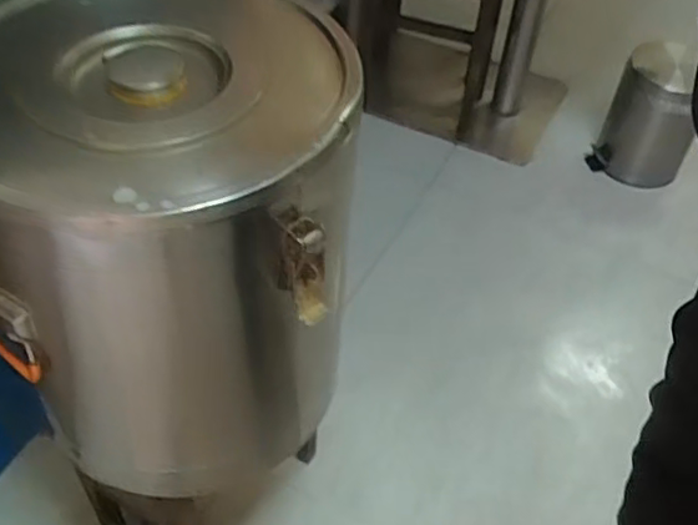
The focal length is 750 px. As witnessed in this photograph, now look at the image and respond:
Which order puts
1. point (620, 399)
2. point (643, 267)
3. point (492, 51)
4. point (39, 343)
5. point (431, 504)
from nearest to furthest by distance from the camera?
point (39, 343) → point (431, 504) → point (620, 399) → point (643, 267) → point (492, 51)

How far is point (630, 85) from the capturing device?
5.763ft

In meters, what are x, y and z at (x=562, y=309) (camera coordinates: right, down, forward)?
(0.437, 0.097, 1.533)

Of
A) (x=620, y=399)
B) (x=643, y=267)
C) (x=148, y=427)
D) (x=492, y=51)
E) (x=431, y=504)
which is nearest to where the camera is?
(x=148, y=427)

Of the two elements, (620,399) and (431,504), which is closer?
(431,504)

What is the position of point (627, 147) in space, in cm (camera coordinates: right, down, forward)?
(67.2, -27.6, 180.5)

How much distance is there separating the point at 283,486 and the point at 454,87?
4.650 ft

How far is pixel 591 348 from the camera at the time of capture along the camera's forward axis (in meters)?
1.48

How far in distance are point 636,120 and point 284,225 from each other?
1.42 metres

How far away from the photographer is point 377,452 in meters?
1.28

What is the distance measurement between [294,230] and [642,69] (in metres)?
1.38

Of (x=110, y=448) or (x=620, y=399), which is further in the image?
(x=620, y=399)

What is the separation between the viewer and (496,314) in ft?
4.92

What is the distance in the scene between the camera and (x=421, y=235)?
1.59 metres

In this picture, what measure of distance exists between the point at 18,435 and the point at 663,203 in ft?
4.64

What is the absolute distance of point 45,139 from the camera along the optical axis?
0.58 metres

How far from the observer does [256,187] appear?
1.754 feet

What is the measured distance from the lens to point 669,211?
169.9cm

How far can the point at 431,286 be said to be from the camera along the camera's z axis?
4.893 feet

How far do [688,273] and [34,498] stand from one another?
1.33 m

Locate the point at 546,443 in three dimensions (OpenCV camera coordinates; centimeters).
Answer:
(36.0, 32.9, 136.8)

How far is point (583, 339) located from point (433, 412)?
0.36 m

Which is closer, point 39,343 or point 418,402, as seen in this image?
point 39,343
